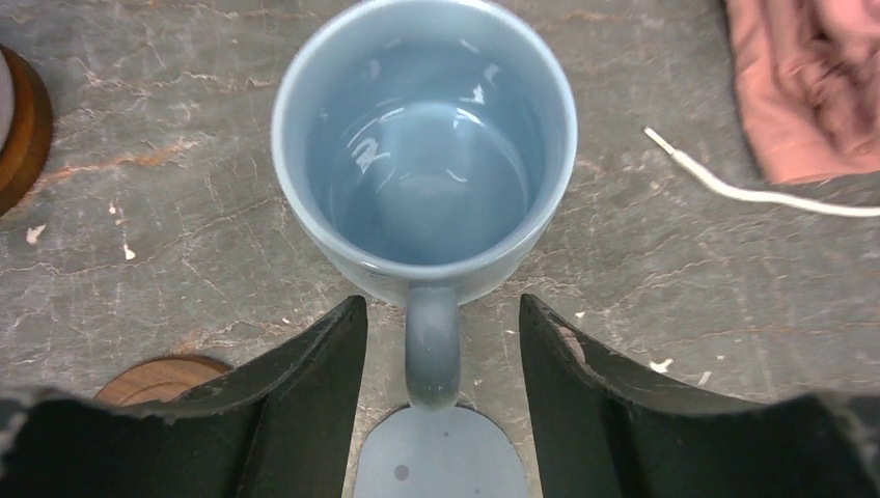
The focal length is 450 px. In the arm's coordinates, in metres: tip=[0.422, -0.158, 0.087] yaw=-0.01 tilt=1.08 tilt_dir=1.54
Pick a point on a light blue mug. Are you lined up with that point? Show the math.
Light blue mug: at (425, 119)
Spot straight below the gripper: (441, 306)
Offset right in the picture ≈ -0.006 m
Offset up in the picture ≈ 0.073 m
Picture right, in the arm's axes = (cos(yaw), sin(yaw)) = (cos(-0.01), sin(-0.01)) = (1.000, -0.010)
Picture up, in the arm's axes = (-sin(yaw), cos(yaw)) = (0.010, 1.000)
Move = offset right × picture right + offset up × picture up = -0.006 × (1.000, -0.010) + 0.073 × (0.010, 1.000) = (-0.005, 0.073) m
Goal = tip + move = (0.422, -0.158) + (-0.005, 0.073) = (0.417, -0.085) m
Length of the move = √((-0.005)² + 0.073²) = 0.073 m
Lined up (within 0.02 m)? 0.073 ≥ 0.02, so no
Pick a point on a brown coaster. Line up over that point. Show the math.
Brown coaster: at (154, 381)
Spot straight below the gripper: (441, 306)
Offset right in the picture ≈ -0.131 m
Offset up in the picture ≈ -0.029 m
Picture right, in the arm's axes = (cos(yaw), sin(yaw)) = (cos(-0.01), sin(-0.01)) = (1.000, -0.010)
Picture up, in the arm's axes = (-sin(yaw), cos(yaw)) = (0.010, 1.000)
Move = offset right × picture right + offset up × picture up = -0.131 × (1.000, -0.010) + (-0.029) × (0.010, 1.000) = (-0.131, -0.028) m
Goal = tip + move = (0.422, -0.158) + (-0.131, -0.028) = (0.291, -0.186) m
Length of the move = √((-0.131)² + (-0.028)²) = 0.134 m
Already lined up (within 0.02 m)? 0.134 ≥ 0.02, so no
